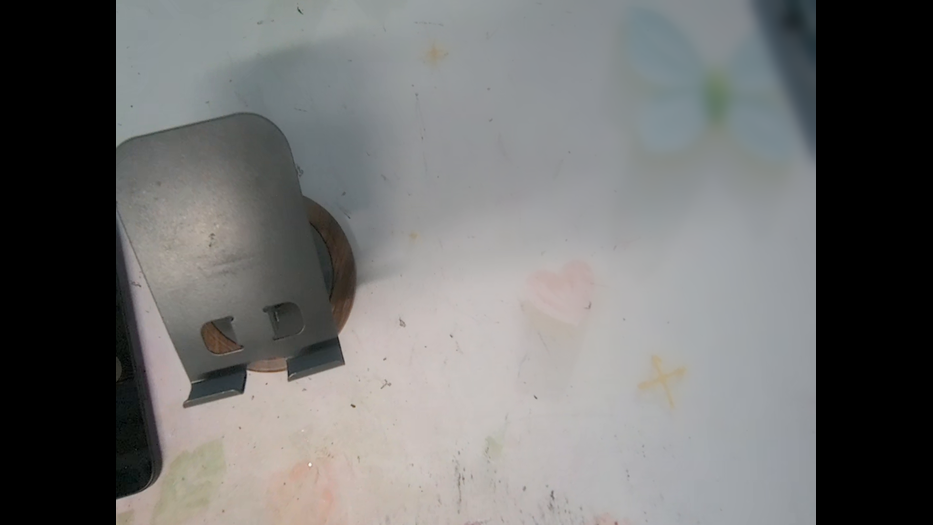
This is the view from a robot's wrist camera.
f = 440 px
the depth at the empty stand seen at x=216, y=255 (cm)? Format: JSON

{"answer_cm": 16.3}

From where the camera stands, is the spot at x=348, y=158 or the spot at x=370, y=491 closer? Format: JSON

{"answer": "spot at x=370, y=491"}

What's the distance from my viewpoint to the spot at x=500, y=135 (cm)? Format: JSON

{"answer_cm": 27.1}

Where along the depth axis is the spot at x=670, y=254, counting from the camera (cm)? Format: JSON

{"answer_cm": 27.3}

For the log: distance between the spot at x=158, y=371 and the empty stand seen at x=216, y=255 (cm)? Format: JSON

{"answer_cm": 10.1}

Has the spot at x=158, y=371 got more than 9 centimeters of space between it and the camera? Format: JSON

{"answer": true}

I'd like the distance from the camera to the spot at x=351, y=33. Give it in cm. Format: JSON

{"answer_cm": 26.8}

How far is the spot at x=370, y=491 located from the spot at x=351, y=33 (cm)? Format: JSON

{"answer_cm": 24.5}

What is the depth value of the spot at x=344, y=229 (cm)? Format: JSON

{"answer_cm": 24.4}

